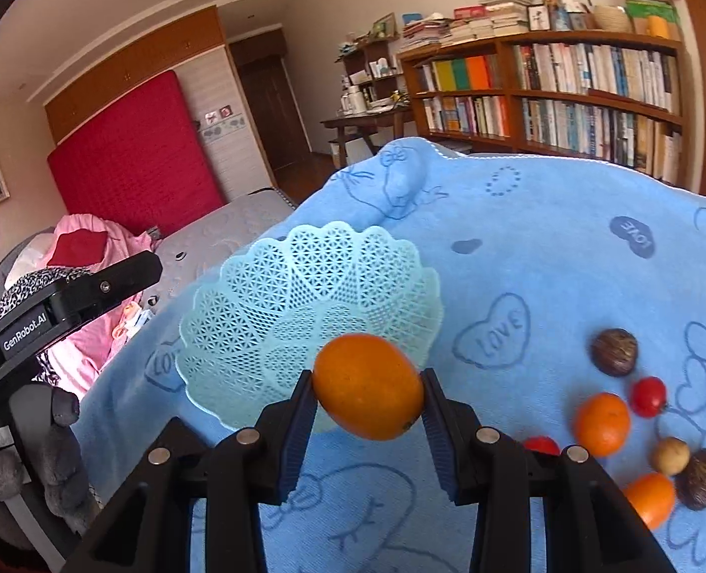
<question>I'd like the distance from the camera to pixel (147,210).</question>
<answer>2642 mm</answer>
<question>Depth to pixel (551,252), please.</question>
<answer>270 mm</answer>
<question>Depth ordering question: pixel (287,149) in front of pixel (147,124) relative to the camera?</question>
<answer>No</answer>
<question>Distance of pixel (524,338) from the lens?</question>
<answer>213 mm</answer>
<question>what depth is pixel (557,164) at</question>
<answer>370 mm</answer>
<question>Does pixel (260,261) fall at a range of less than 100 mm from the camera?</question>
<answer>No</answer>
